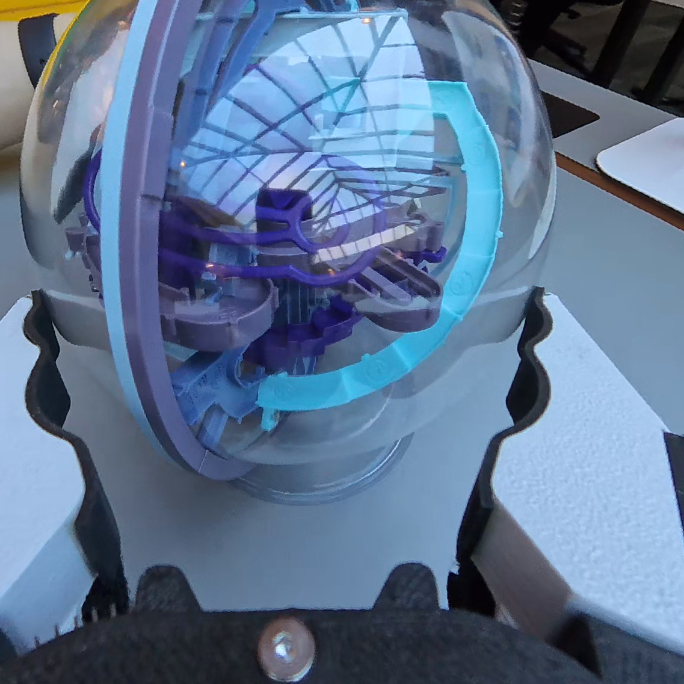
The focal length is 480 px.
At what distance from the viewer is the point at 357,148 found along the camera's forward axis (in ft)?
0.324

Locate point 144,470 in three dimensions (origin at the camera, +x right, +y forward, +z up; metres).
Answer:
(-0.084, 0.198, -0.053)

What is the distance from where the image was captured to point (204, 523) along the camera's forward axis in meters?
0.188

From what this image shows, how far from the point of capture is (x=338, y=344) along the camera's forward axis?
0.109 meters

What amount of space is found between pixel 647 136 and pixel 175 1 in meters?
0.470

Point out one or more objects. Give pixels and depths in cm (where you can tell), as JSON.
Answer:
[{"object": "black wristband", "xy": [39, 48]}, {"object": "maze ball", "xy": [286, 184], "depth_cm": 9.6}]

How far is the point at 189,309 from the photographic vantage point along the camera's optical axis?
0.313 ft

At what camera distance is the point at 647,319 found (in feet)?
0.950

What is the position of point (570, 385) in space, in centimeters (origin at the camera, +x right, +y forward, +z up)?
(4.1, 9.6, -0.8)

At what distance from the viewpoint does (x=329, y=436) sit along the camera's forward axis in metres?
0.120

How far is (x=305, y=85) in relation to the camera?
95mm

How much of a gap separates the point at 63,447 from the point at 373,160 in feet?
0.260

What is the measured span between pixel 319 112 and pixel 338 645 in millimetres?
90

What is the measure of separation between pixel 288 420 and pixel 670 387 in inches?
8.84

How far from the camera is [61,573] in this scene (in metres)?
0.064
